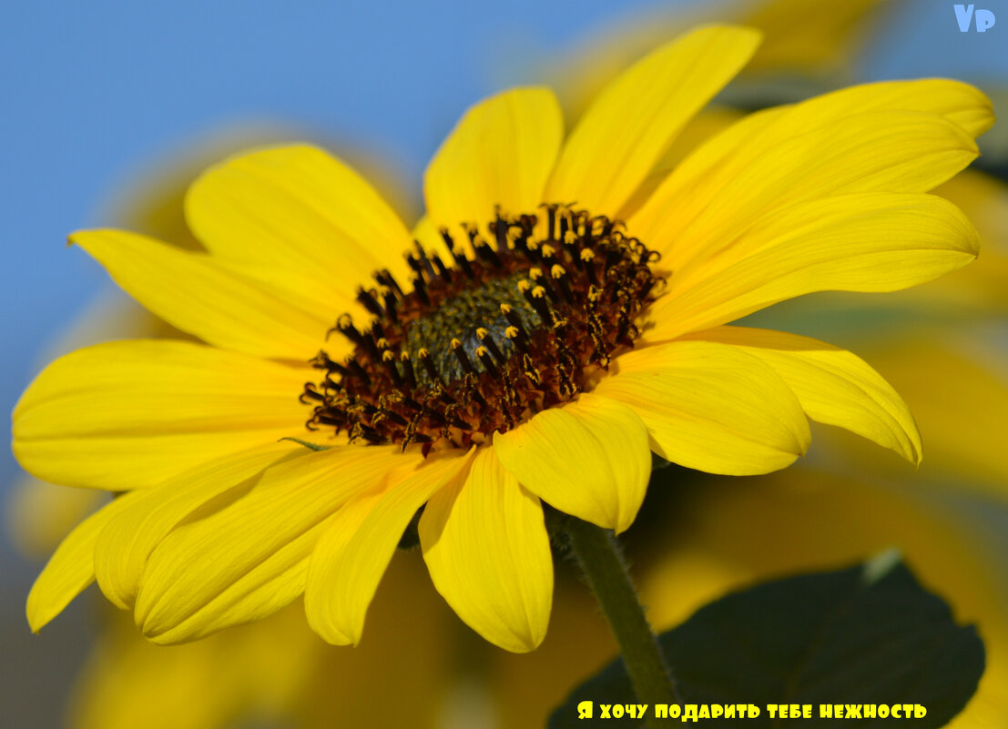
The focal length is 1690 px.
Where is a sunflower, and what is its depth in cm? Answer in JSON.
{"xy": [487, 343], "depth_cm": 16.6}
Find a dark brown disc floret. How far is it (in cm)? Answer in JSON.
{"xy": [485, 331], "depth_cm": 16.9}
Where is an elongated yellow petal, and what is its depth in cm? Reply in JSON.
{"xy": [804, 155], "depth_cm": 15.6}
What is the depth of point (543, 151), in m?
0.187
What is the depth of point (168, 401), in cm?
17.1
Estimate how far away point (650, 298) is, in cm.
16.5
